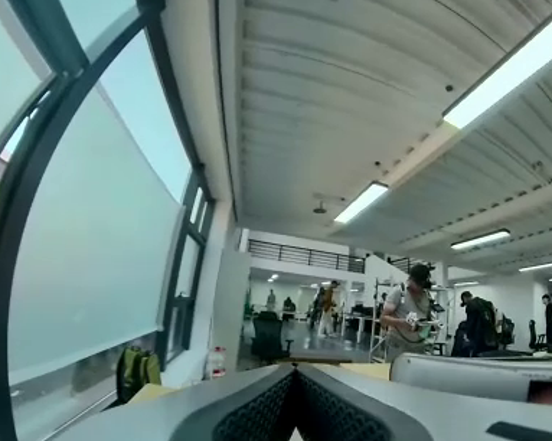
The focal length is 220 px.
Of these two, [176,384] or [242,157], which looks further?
[242,157]

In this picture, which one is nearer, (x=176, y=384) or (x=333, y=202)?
(x=176, y=384)

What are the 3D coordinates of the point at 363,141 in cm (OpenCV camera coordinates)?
(88.5, -83.3, 213.7)

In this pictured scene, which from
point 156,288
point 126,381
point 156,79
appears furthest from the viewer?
point 156,288

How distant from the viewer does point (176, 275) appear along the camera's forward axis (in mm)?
2033

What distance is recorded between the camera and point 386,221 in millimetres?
3740

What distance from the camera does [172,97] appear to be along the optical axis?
4.969 feet

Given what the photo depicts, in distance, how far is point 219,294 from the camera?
2.816 metres

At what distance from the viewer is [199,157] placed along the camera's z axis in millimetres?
2359

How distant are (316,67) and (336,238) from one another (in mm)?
3559

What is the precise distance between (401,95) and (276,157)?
1.526 meters

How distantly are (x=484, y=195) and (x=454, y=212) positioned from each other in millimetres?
655

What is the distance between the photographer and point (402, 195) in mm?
2875

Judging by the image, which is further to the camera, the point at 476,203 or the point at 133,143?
the point at 476,203

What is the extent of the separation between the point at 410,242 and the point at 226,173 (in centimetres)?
408.9

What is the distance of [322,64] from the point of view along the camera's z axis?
58.33 inches

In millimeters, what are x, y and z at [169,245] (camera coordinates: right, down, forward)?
(-1035, 220, 2015)

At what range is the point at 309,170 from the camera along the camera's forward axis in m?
2.802

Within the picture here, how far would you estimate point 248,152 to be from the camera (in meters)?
2.651

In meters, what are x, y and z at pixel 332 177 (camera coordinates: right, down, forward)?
(0.733, -0.575, 2.849)

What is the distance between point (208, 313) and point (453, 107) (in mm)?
3278

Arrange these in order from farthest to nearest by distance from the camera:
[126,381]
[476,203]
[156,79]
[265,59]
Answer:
1. [476,203]
2. [265,59]
3. [156,79]
4. [126,381]

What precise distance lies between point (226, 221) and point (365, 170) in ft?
6.651
